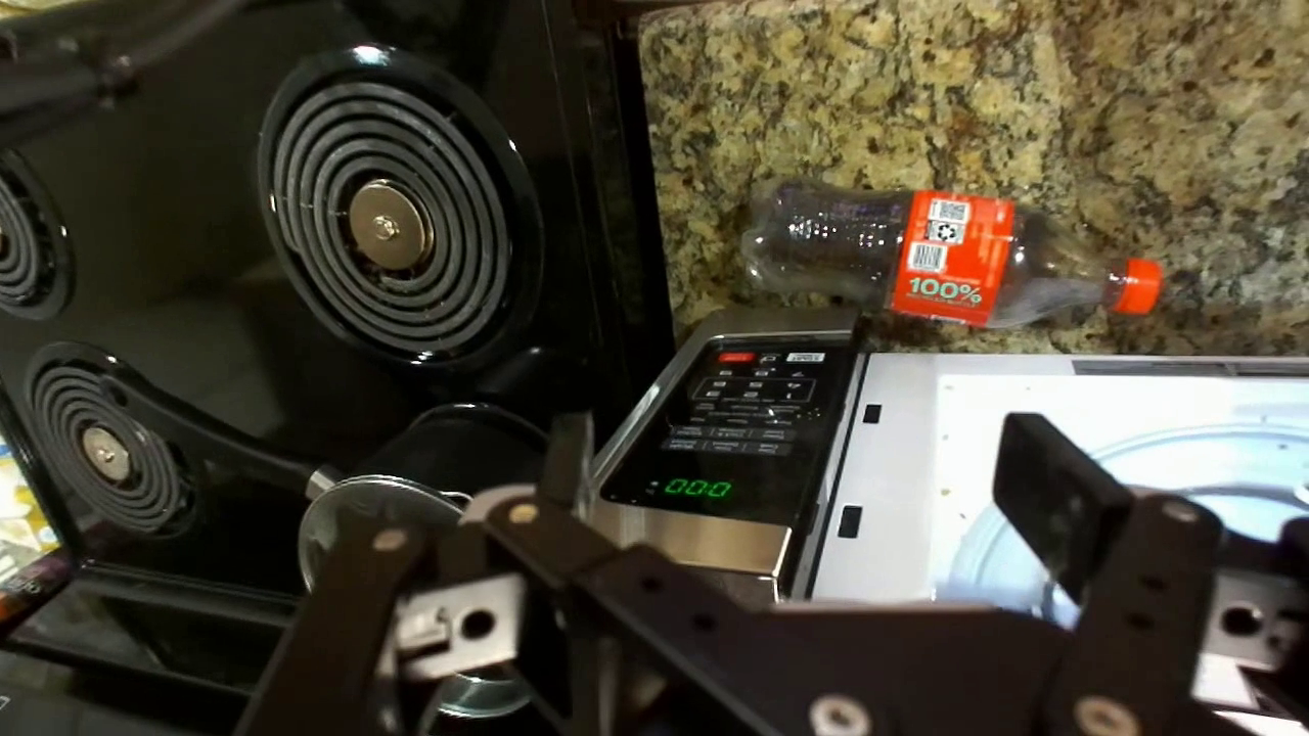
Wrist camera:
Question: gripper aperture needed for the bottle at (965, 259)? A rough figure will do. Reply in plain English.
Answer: It measures about 3 in.

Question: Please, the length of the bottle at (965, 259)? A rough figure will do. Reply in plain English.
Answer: Around 9 in, longest side.

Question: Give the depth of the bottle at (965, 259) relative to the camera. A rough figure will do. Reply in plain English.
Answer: 16 in, roughly.

